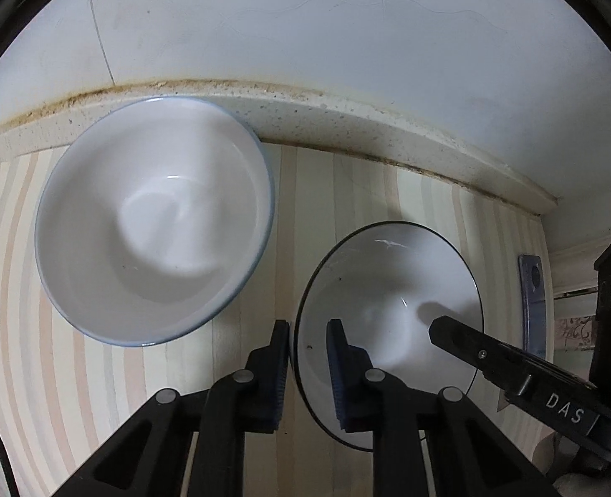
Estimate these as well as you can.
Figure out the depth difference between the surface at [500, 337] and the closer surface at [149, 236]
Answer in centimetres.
6.7 cm
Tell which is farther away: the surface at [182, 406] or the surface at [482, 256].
the surface at [482, 256]
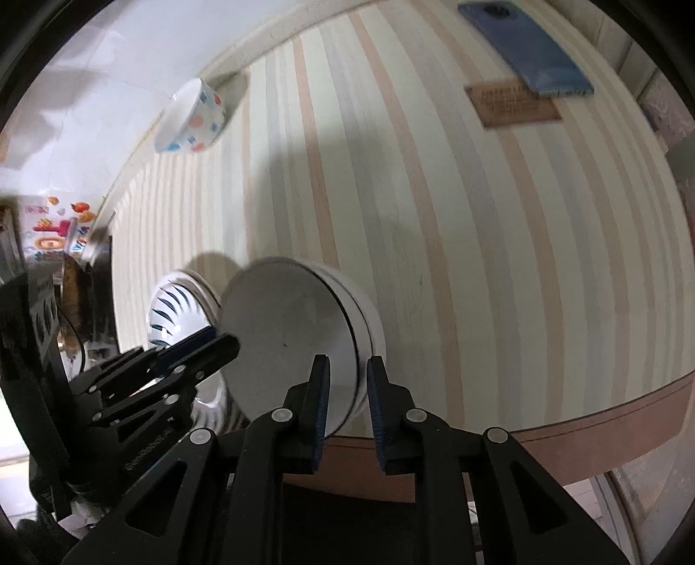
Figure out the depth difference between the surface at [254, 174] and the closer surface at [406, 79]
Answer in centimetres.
7.5 cm
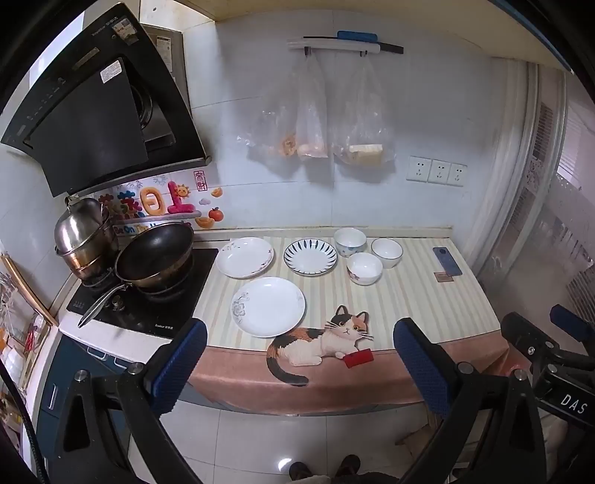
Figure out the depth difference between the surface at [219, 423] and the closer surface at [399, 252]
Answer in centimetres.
20.5 cm
